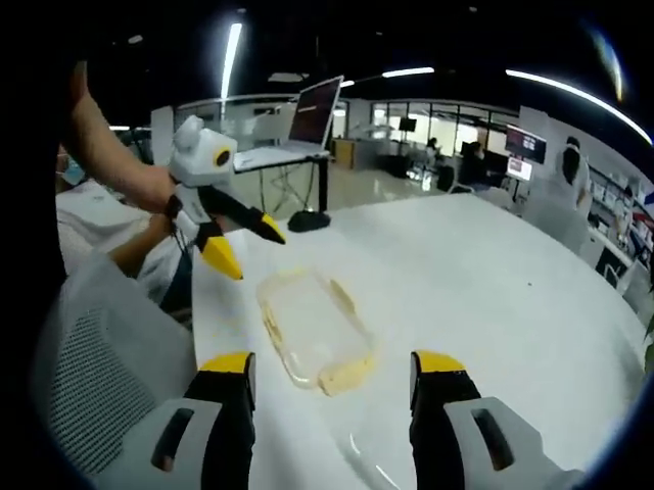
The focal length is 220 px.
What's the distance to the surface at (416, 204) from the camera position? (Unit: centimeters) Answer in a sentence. The range from the camera to the surface at (416, 204) is 69.9 cm.
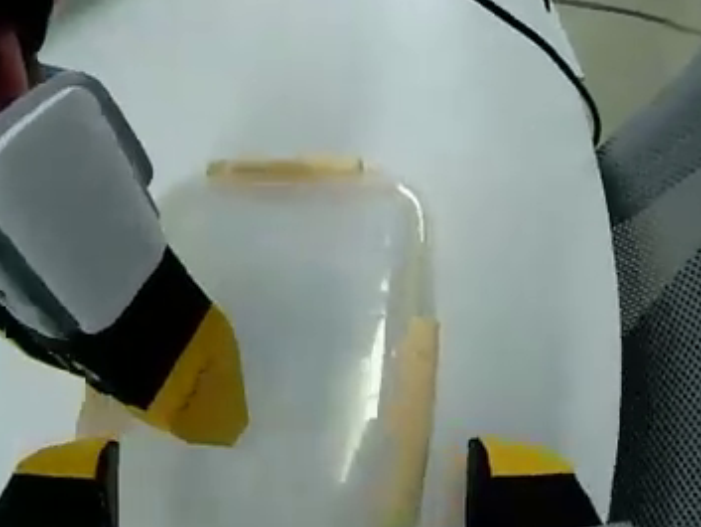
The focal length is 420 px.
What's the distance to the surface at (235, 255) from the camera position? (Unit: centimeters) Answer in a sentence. The range from the camera to the surface at (235, 255) is 22.4 cm.
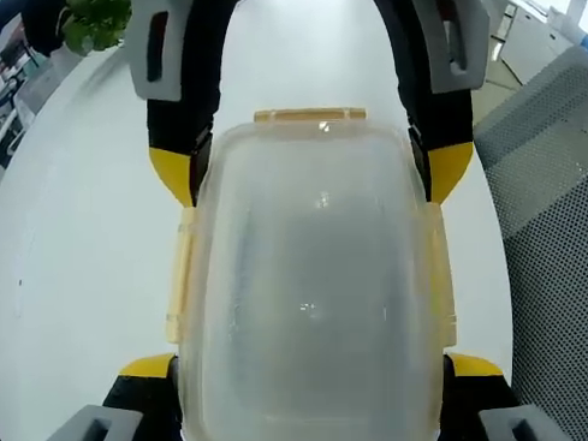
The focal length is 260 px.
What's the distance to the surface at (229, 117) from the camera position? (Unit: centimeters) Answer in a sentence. The range from the camera to the surface at (229, 117) is 24.5 cm.
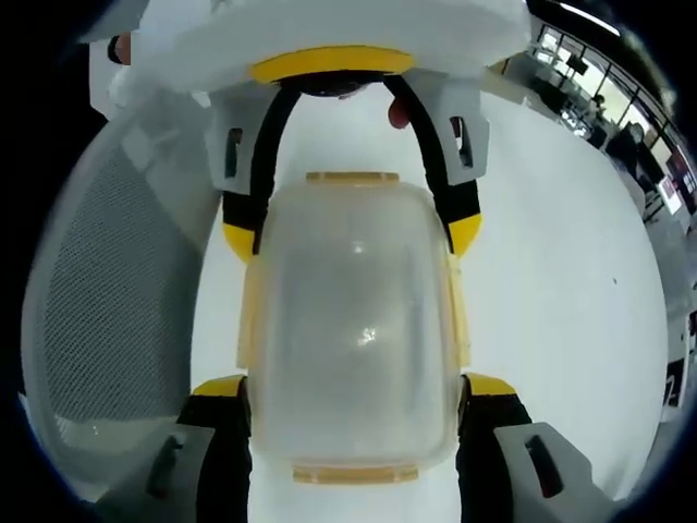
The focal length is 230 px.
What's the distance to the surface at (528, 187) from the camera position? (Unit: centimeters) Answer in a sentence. The range from the camera to the surface at (528, 187) is 24.4 cm.
